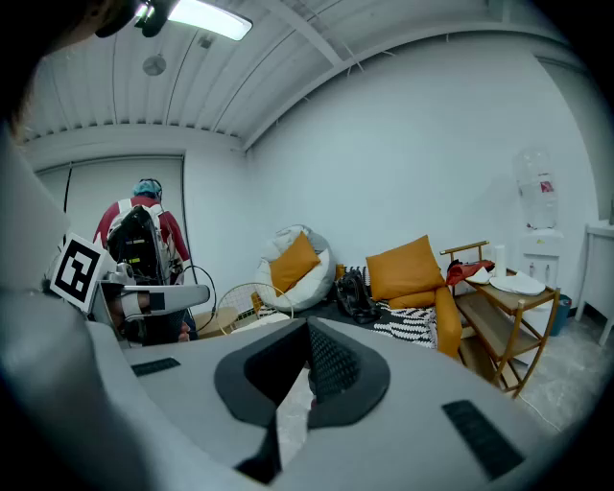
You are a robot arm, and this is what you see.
Report the depth value at the spot at x=436, y=248. Close to 88 centimetres.
Does the spot at x=255, y=239 lie farther from the camera than the spot at x=175, y=209? Return a boolean. true
Give me the direct distance from the spot at x=201, y=244 to the spot at x=436, y=248. About 246 centimetres.
Tell me the distance between the camera and the spot at x=372, y=308. I'd say 92 centimetres.
